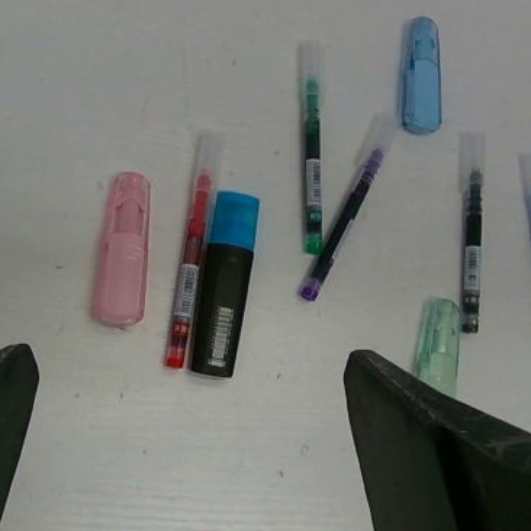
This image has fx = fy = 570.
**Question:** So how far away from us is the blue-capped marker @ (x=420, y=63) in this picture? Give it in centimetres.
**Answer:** 38.2cm

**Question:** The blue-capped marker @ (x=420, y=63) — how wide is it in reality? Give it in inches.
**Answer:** 1.0in

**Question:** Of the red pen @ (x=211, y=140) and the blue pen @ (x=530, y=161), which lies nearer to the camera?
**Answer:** the red pen

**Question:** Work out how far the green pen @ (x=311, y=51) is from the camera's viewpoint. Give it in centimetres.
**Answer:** 37.3cm

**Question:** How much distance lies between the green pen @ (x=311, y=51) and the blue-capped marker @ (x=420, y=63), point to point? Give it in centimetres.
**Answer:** 7.6cm

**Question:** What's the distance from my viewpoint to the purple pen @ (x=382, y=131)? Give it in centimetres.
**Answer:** 37.9cm

